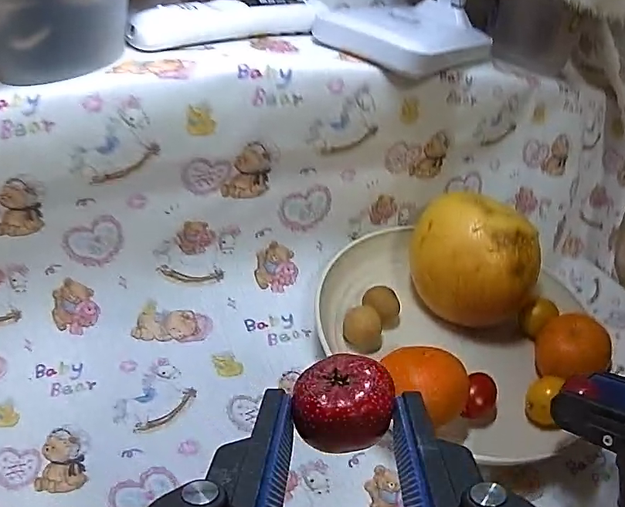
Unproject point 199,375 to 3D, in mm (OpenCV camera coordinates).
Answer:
(-63, 67, 250)

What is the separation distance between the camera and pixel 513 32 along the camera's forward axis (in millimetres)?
329

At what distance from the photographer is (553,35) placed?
0.317 meters

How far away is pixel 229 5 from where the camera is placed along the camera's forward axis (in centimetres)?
26.5

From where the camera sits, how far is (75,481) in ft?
0.618

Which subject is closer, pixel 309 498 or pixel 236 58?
pixel 309 498

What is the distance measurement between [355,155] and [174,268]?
133 millimetres

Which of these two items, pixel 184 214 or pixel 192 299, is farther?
pixel 192 299

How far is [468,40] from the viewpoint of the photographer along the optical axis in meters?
0.288

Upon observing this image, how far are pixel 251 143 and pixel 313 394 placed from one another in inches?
6.82

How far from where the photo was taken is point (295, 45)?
0.273 meters

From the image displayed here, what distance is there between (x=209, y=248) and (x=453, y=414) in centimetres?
17.1

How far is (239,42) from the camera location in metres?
0.261

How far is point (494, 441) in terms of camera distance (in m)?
0.228

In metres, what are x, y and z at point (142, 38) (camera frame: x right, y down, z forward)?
(-0.096, -0.121, 0.235)

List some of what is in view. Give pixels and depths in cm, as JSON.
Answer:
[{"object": "cloth", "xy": [47, 261], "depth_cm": 24.1}, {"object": "plate", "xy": [341, 292], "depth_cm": 29.8}, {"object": "red fruit", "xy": [342, 401], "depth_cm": 11.3}]

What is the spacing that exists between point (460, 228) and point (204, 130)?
0.507 ft

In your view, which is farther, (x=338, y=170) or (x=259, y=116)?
(x=338, y=170)
